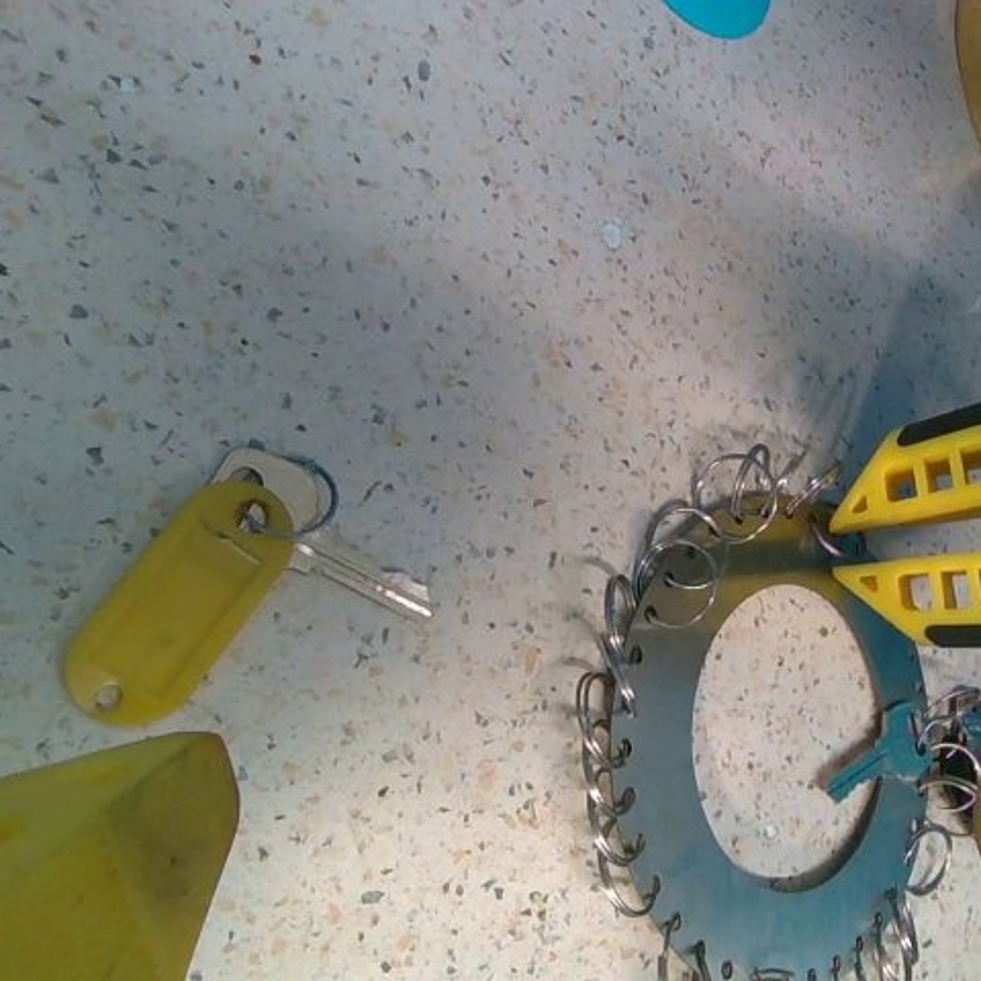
So in this frame, is the yellow-headed key @ (182, 597) off to the left or the right of the gripper?
=> left
If the camera-carrying gripper advances 0.2 m, do the fingertips travel past the point even with the dark-headed key @ (875, 763)?
=> Yep
which direction should the gripper slide sideways so it gets closer to the dark-headed key @ (875, 763)?
=> right
Considering only the vertical axis of the image, is the dark-headed key @ (875, 763) down or up from the yellow-headed key @ (182, 597)?
=> down
Does a forward translation of 0.068 m leave the gripper's fingertips short of the point level with the yellow-headed key @ (182, 597)?
=> Nope
